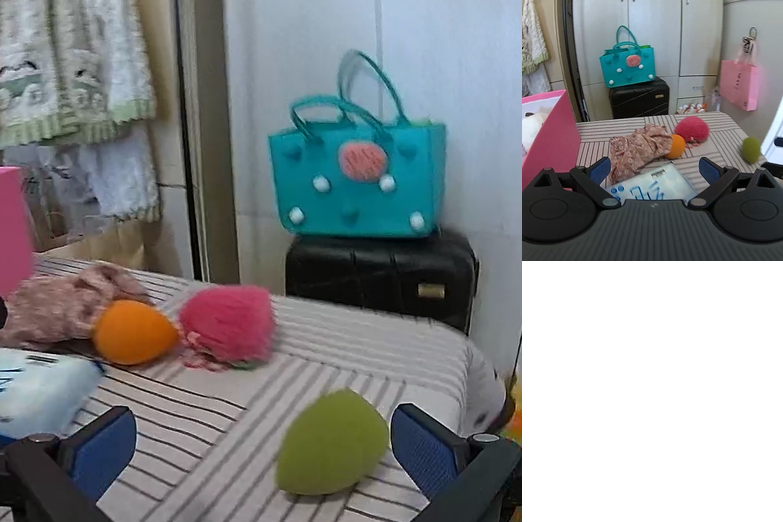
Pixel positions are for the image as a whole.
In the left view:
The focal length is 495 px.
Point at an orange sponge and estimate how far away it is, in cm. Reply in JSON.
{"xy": [134, 332], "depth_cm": 28.7}
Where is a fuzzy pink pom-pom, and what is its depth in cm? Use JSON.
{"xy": [227, 324], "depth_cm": 28.7}
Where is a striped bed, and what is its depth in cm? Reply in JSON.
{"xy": [202, 440], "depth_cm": 23.8}
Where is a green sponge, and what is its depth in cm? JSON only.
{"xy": [329, 444], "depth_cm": 19.4}
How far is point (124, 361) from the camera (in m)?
0.290
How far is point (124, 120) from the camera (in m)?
1.138
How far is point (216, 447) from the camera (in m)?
0.232
